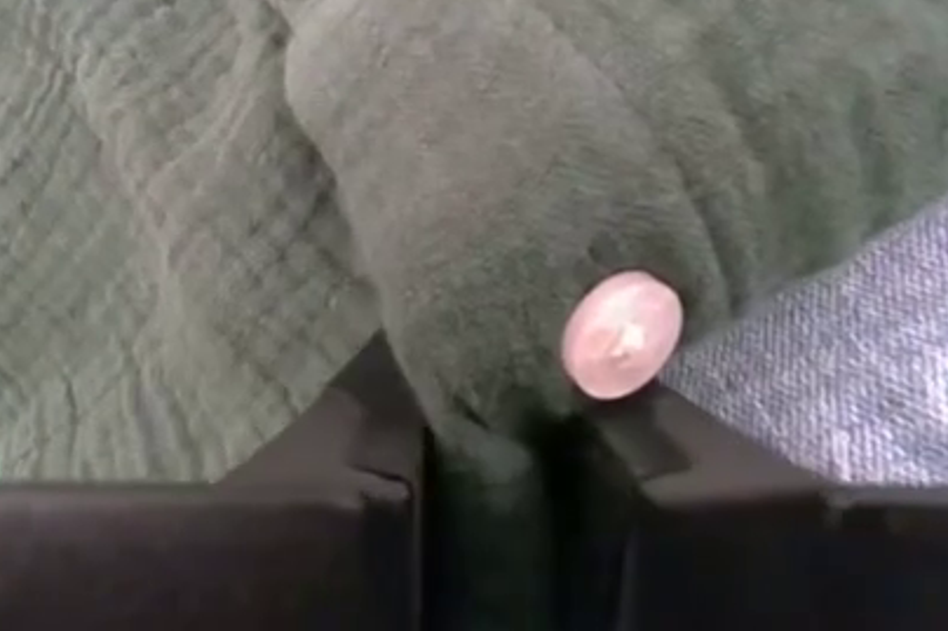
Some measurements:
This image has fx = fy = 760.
In the wrist camera frame, the gripper points at the button @ column 625, row 327 by going up.
In the left-right direction, the button @ column 625, row 327 is displaced from the claw by 0.011 m to the right.
The button @ column 625, row 327 appears at a camera distance of 0.072 m.
